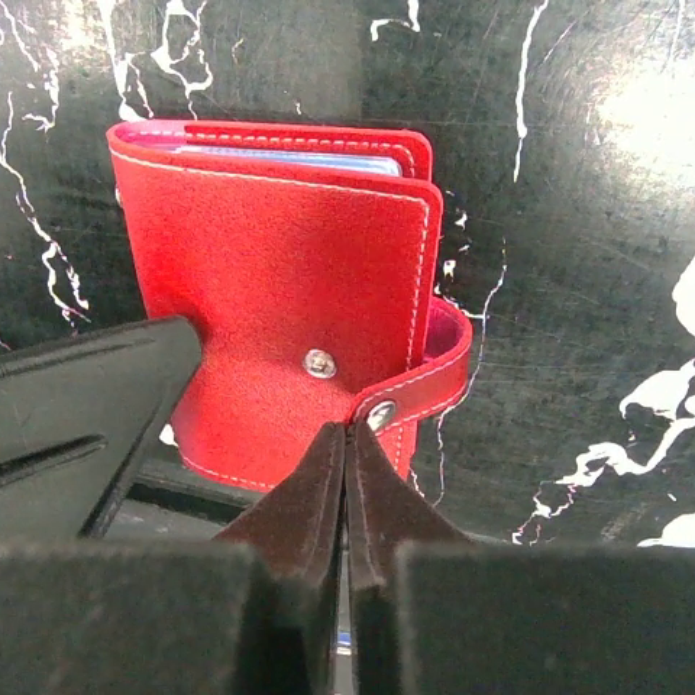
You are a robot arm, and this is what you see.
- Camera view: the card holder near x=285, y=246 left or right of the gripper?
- left
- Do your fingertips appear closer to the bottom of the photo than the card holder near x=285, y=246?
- yes
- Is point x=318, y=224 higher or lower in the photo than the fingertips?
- higher
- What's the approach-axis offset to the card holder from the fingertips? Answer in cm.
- ~3.2cm
